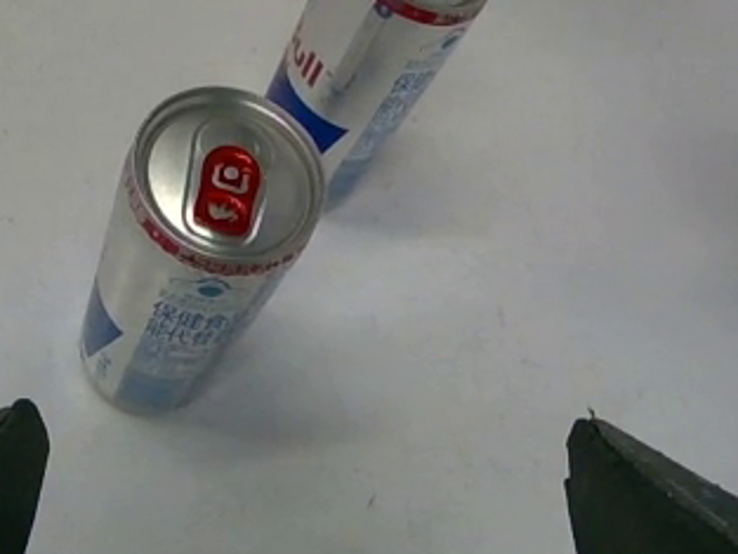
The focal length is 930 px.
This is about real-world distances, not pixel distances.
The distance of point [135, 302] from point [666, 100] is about 360 millimeters.
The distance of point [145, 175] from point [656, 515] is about 160 millimeters.
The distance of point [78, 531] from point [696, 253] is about 329 millimeters.
